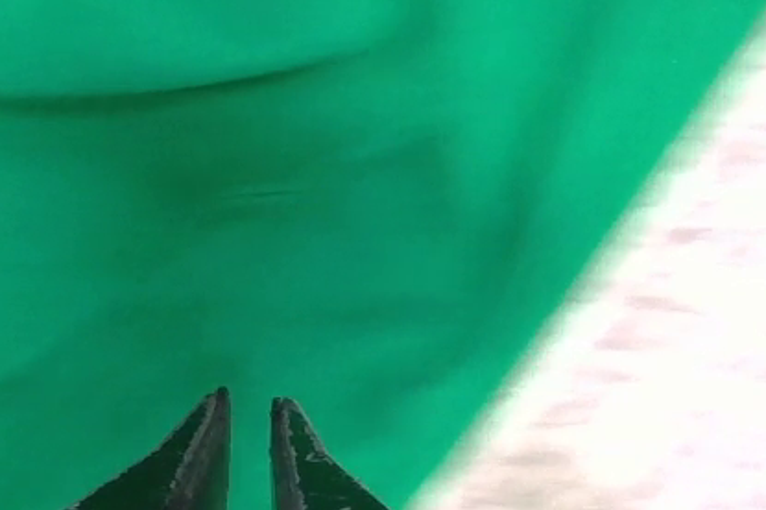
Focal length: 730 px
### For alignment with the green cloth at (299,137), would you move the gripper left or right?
Right.

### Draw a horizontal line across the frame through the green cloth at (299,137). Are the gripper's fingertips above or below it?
Below.

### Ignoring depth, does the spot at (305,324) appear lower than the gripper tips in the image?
No.

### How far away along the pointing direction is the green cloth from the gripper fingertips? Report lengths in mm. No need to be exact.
About 71mm.

